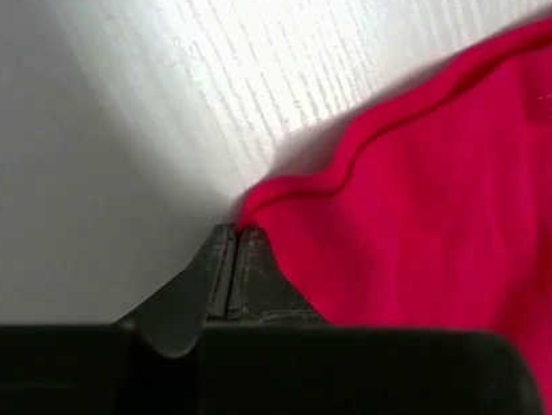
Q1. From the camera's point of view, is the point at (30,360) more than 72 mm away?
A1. no

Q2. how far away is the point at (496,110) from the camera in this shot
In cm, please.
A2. 15.6 cm

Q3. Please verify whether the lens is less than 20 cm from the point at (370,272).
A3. yes

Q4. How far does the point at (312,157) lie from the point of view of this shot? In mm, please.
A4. 149 mm

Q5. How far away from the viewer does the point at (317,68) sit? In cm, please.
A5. 13.9 cm

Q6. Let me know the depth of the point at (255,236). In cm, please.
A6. 13.2 cm

